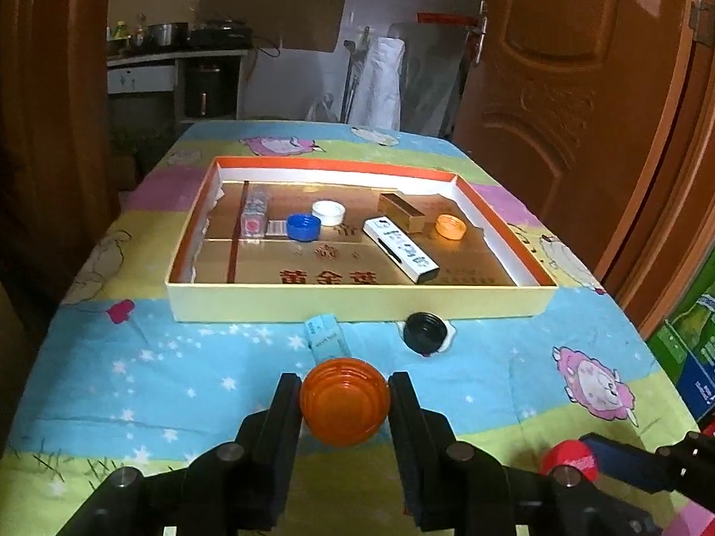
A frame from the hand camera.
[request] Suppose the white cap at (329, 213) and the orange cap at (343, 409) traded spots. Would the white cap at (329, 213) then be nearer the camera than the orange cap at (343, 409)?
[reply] Yes
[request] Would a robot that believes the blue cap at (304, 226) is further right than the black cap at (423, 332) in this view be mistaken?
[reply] Yes
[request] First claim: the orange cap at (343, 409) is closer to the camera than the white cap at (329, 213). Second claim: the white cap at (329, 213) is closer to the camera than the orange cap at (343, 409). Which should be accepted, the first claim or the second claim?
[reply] The first claim
